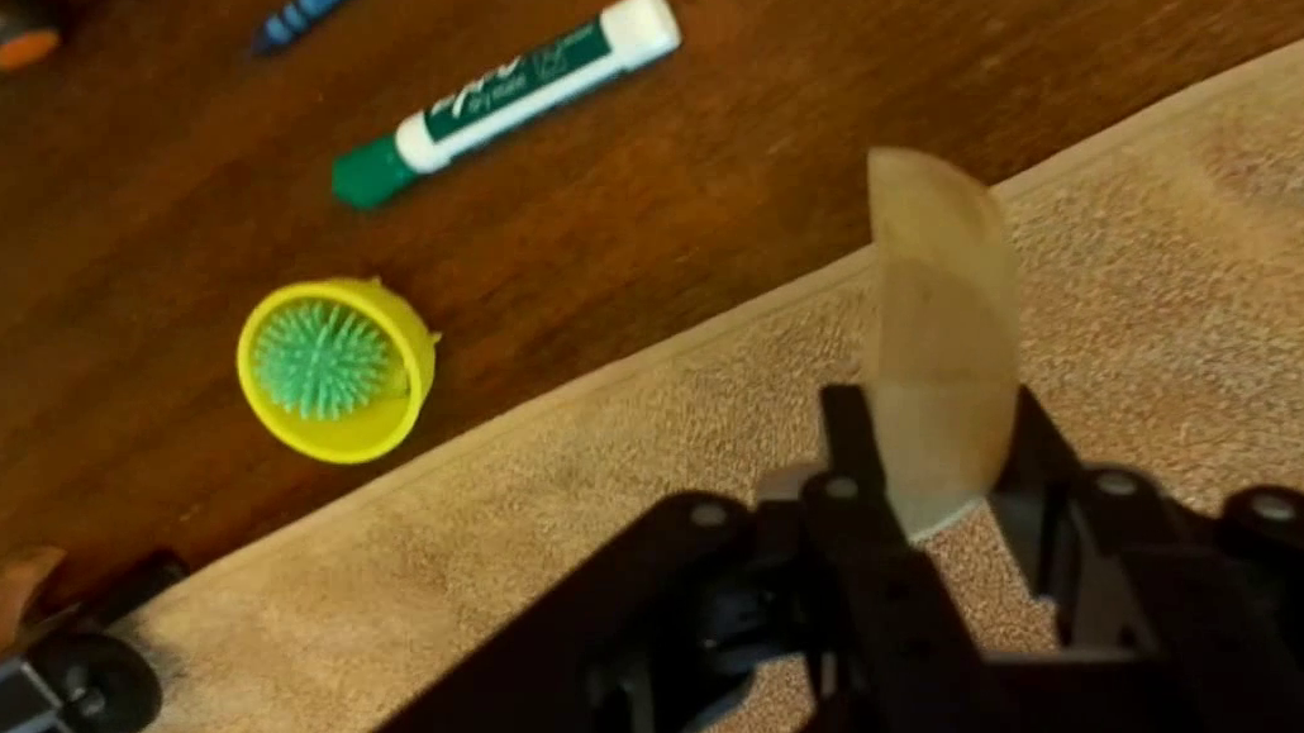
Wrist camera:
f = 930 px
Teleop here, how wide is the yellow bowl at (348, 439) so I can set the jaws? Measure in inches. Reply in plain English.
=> The yellow bowl at (348, 439) is roughly 2.5 inches across.
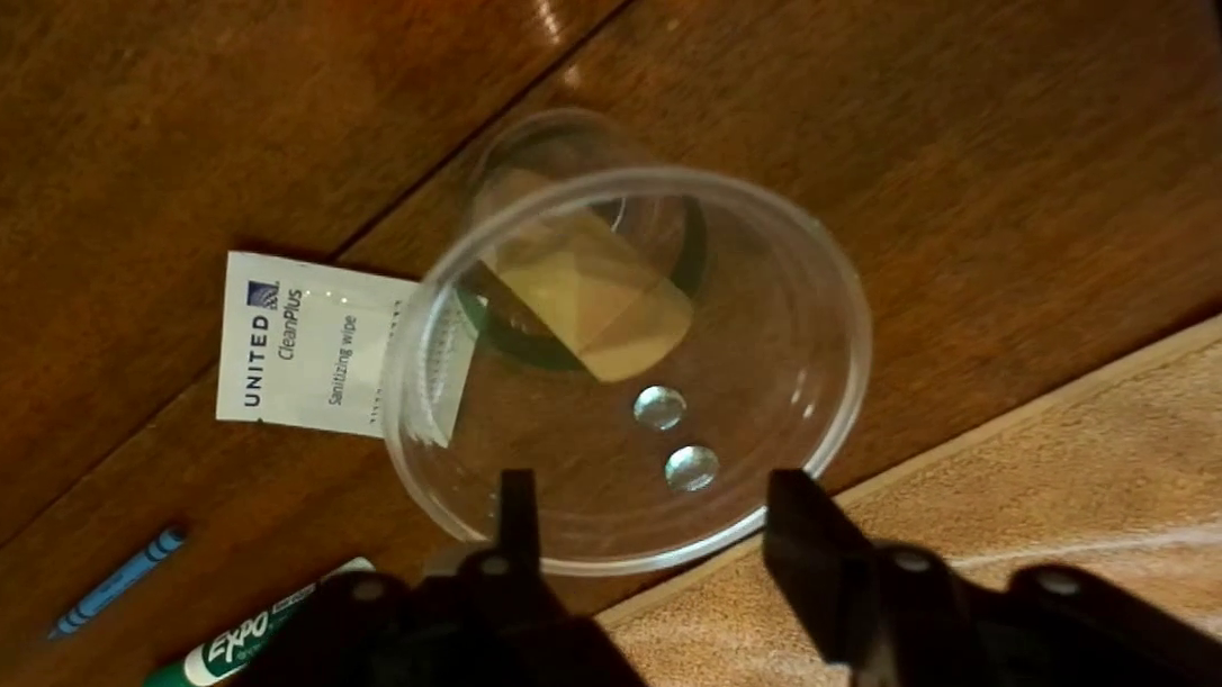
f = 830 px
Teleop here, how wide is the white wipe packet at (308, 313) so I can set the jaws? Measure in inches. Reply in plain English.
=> The white wipe packet at (308, 313) is roughly 2.0 inches across.
